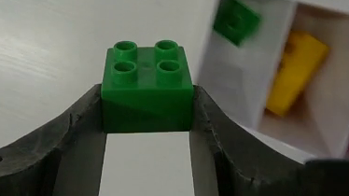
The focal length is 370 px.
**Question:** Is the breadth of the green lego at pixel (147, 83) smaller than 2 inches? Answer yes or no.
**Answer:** yes

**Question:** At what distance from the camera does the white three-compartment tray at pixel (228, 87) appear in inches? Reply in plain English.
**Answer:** The white three-compartment tray at pixel (228, 87) appears at a camera distance of 13.1 inches.

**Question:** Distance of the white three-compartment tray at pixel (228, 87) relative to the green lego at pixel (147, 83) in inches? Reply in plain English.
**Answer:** The green lego at pixel (147, 83) and the white three-compartment tray at pixel (228, 87) are 8.6 inches apart.

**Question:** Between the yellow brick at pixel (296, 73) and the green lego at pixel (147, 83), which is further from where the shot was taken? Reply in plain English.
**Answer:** Comparing how far the green lego at pixel (147, 83) and the yellow brick at pixel (296, 73) are from the camera, the farther is the yellow brick.

